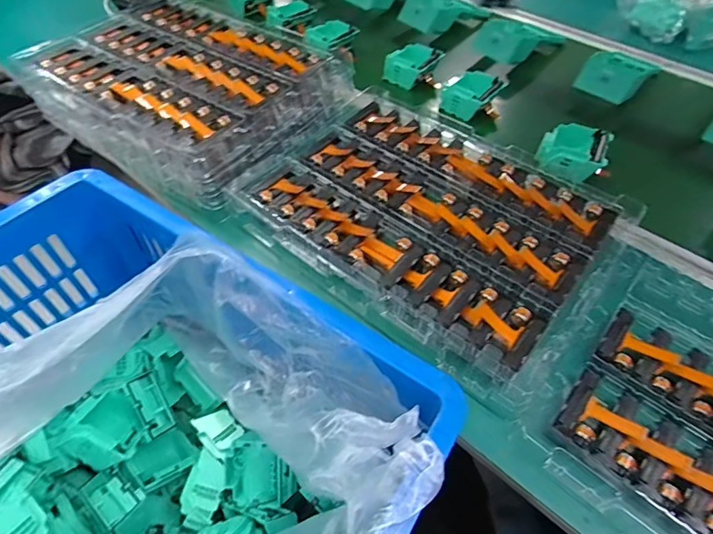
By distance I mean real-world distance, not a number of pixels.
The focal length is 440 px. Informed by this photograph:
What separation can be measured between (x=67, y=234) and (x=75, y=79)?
23.2cm

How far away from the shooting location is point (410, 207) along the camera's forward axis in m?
0.486

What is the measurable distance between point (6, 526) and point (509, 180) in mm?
601

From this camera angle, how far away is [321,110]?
0.610 metres

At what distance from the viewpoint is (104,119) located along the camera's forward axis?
0.551 m

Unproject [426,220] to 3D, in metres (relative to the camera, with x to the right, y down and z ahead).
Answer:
(0.077, -0.051, 0.478)

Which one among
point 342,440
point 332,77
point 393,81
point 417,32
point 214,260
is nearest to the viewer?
point 342,440

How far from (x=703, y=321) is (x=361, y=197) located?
1.217 feet

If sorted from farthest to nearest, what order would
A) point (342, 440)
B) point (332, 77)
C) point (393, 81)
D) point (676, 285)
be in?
1. point (393, 81)
2. point (332, 77)
3. point (676, 285)
4. point (342, 440)

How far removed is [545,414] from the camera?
380 mm

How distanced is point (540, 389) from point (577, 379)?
33 millimetres

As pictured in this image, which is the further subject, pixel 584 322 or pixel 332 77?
pixel 332 77

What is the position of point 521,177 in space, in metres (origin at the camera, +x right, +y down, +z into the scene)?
(0.199, -0.108, 0.524)

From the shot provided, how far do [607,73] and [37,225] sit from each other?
0.839 metres

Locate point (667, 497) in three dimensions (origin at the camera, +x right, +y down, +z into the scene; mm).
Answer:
(232, 171, 324)

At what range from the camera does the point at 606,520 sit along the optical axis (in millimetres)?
333

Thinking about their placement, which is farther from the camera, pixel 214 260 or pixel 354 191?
pixel 354 191

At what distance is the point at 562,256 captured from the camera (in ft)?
1.440

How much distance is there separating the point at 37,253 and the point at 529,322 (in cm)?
51.8

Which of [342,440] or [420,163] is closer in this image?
[342,440]

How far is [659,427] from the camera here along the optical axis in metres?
0.358

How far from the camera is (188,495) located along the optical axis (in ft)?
1.620

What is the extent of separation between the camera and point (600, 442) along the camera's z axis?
348 millimetres
